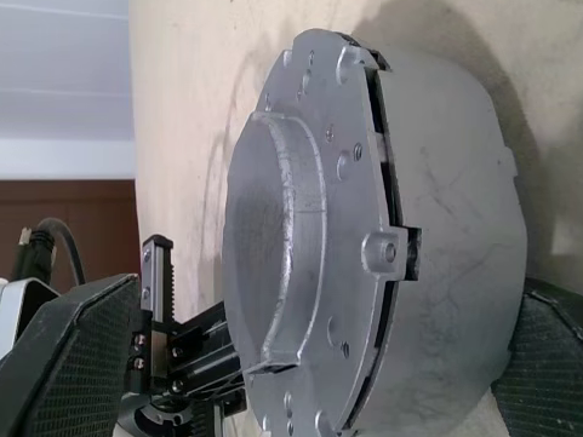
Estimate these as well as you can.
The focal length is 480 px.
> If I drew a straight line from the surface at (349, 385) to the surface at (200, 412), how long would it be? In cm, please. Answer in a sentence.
It's about 13.7 centimeters.
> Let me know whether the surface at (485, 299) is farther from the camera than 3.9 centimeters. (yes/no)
yes
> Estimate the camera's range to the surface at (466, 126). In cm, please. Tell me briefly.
Close to 8.3 centimeters.
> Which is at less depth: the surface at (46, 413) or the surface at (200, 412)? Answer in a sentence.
That's the surface at (46, 413).
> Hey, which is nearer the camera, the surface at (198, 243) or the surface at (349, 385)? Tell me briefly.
Looks like the surface at (349, 385).
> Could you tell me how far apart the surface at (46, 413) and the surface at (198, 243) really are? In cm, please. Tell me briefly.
Close to 27.6 centimeters.
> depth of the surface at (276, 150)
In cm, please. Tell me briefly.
Close to 9.4 centimeters.
